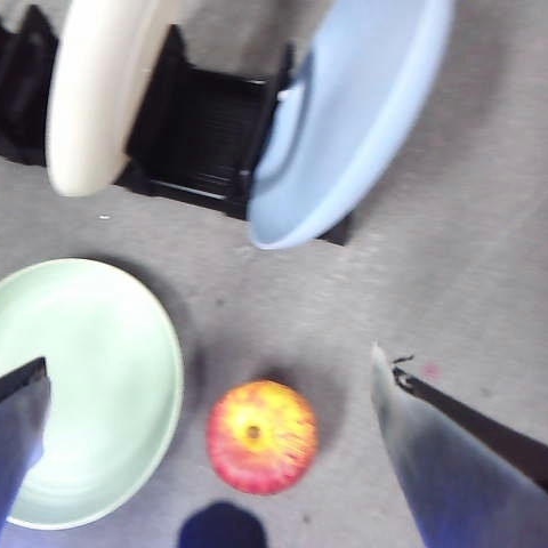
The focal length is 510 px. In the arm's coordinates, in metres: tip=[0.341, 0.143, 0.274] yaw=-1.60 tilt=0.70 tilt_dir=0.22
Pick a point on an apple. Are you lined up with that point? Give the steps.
Apple: pixel (262, 436)
Spot straight below the gripper: (276, 407)
Gap right in the picture ≈ -0.008 m
Gap up in the picture ≈ -0.017 m
Picture right, in the arm's axes = (cos(yaw), sin(yaw)) = (cos(-1.60), sin(-1.60)) = (-0.029, -1.000)
Picture up, in the arm's axes = (-sin(yaw), cos(yaw)) = (1.000, -0.029)
Move = gap right × picture right + gap up × picture up = -0.008 × (-0.029, -1.000) + (-0.017) × (1.000, -0.029) = (-0.017, 0.008) m
New position = tip + move = (0.341, 0.143) + (-0.017, 0.008) = (0.324, 0.151) m
Length of the move = √((-0.017)² + 0.008²) = 0.019 m
Lined up (within 0.02 m)? 0.019 < 0.02, so yes
